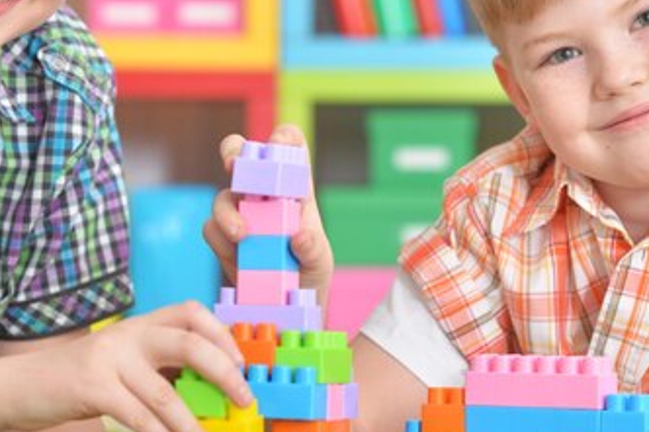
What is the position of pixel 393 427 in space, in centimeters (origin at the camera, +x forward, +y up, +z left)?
(137, -18, -6)

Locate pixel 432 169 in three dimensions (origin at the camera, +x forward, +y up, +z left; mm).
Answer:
(2515, 73, -170)

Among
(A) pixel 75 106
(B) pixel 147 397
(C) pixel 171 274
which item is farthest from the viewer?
(C) pixel 171 274

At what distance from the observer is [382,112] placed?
251 centimetres

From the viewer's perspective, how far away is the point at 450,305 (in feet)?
4.54

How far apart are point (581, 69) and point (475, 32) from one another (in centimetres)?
129

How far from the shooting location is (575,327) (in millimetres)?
1343

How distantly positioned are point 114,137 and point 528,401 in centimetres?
53

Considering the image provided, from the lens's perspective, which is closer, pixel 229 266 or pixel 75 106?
pixel 229 266

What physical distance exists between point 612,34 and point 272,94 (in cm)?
128

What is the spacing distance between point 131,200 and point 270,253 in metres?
1.54

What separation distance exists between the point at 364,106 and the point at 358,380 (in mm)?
1419

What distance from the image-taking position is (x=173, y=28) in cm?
250

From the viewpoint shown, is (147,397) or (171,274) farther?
(171,274)

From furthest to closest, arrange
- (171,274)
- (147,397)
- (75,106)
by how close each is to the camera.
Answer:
(171,274), (75,106), (147,397)

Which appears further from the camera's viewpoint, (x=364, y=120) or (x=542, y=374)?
(x=364, y=120)

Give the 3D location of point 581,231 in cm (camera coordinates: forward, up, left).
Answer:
(134, -1, -21)

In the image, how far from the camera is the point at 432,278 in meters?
1.39

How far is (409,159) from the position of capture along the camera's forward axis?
2.52m

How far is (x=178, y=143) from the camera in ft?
9.31

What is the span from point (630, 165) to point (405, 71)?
124cm

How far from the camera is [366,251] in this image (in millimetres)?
2462

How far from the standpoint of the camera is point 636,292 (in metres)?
1.28
